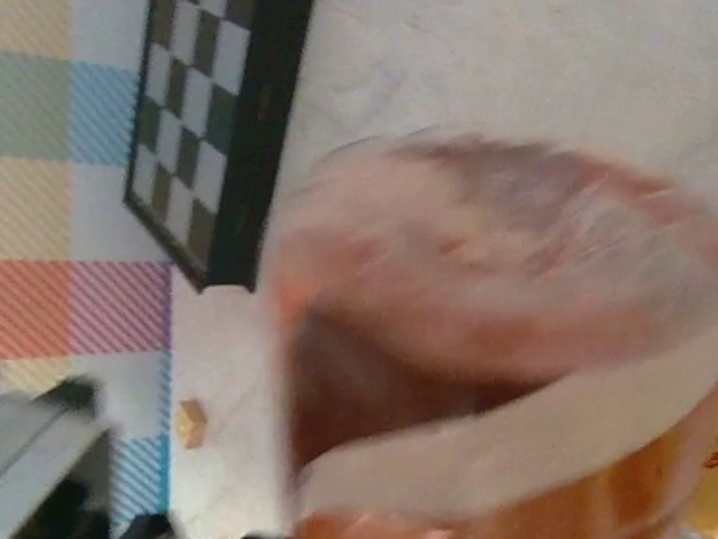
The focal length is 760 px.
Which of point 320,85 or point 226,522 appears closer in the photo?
point 320,85

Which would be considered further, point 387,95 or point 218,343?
point 218,343

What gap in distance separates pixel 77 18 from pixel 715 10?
22.48 inches

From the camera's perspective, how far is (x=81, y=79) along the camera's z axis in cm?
69.0

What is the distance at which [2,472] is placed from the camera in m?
0.13

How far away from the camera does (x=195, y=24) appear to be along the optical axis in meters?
0.54

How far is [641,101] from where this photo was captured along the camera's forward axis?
0.957ft

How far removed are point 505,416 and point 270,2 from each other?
434mm

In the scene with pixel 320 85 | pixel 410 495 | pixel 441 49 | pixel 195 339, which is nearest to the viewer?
pixel 410 495

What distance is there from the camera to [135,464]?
0.74 meters

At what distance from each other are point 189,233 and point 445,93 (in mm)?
240

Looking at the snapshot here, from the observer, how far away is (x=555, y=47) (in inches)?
12.88

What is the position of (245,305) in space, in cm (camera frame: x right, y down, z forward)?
(-8.4, 2.7, 56.8)

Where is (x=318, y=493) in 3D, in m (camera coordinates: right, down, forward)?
(-0.005, 0.028, 0.093)

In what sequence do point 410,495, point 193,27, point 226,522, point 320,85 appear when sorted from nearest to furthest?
point 410,495 → point 320,85 → point 193,27 → point 226,522

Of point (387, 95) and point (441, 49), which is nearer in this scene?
point (441, 49)

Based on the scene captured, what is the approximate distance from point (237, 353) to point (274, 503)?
118mm

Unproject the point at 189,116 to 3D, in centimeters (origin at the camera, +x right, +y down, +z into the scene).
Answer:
(-11.8, -10.6, 54.6)

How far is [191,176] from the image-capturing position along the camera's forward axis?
1.785 feet

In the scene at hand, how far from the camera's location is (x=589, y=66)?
31.2 centimetres

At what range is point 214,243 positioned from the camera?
519 mm

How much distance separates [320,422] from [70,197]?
25.83 inches

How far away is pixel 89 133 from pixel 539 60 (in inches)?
19.06
